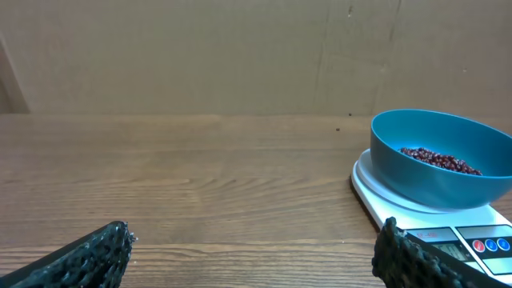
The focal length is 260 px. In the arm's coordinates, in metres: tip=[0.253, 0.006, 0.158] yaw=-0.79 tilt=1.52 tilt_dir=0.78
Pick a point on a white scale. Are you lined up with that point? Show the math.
White scale: pixel (470, 232)
Spot straight below the gripper: below the image
Offset right in the image ≈ 0.249 m
Offset up in the image ≈ 0.140 m
Image right, in the arm's axes = (cos(yaw), sin(yaw)) = (cos(-0.79), sin(-0.79)) = (0.704, -0.710)
Image up, in the arm's axes = (-sin(yaw), cos(yaw)) = (0.710, 0.704)
Move = offset right · image right + offset up · image up = 0.249 · (0.704, -0.710) + 0.140 · (0.710, 0.704) = (0.275, -0.078) m
New position = tip + move = (0.253, 0.006) + (0.275, -0.078) = (0.528, -0.072) m
Distance to move = √(0.275² + (-0.078)²) = 0.286 m
Lined up (within 0.02 m)? 0.286 ≥ 0.02, so no
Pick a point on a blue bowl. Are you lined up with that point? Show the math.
Blue bowl: pixel (410, 128)
Spot straight below the gripper: below the image
Offset right in the image ≈ 0.240 m
Offset up in the image ≈ 0.293 m
Image right, in the arm's axes = (cos(yaw), sin(yaw)) = (cos(-0.79), sin(-0.79)) = (0.704, -0.710)
Image up, in the arm's axes = (-sin(yaw), cos(yaw)) = (0.710, 0.704)
Move = offset right · image right + offset up · image up = 0.240 · (0.704, -0.710) + 0.293 · (0.710, 0.704) = (0.377, 0.036) m
New position = tip + move = (0.253, 0.006) + (0.377, 0.036) = (0.630, 0.042) m
Distance to move = √(0.377² + 0.036²) = 0.379 m
Lined up (within 0.02 m)? 0.379 ≥ 0.02, so no
